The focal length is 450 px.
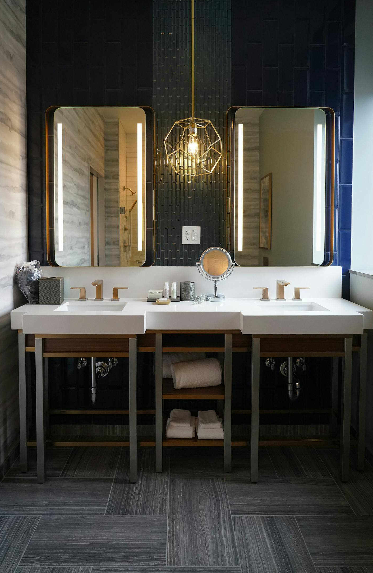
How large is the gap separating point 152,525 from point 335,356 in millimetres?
1190

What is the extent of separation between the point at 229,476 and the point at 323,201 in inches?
66.6

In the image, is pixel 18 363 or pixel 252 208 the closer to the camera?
pixel 18 363

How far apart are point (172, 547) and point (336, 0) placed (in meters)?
3.07

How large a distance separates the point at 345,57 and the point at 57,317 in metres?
2.27

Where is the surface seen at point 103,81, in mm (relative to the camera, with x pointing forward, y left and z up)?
(2719, 502, 1236)

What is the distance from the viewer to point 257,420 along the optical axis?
7.60 ft

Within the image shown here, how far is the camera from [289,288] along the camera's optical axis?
2.83 meters

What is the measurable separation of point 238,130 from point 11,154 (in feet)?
4.34

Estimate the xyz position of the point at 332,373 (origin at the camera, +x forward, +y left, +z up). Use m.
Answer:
(2.79, -0.90, -0.54)

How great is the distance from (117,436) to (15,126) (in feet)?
6.44

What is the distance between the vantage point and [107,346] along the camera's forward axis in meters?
2.29

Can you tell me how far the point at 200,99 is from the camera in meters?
2.73

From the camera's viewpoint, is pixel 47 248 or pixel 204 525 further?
pixel 47 248

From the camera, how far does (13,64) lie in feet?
8.20

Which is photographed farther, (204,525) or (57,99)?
(57,99)

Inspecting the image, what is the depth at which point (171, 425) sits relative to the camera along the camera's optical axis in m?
2.48

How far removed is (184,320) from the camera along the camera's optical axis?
231cm

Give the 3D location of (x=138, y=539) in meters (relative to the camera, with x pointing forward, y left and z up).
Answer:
(1.90, 0.20, -1.07)

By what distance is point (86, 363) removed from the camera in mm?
2828

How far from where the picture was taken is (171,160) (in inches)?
108
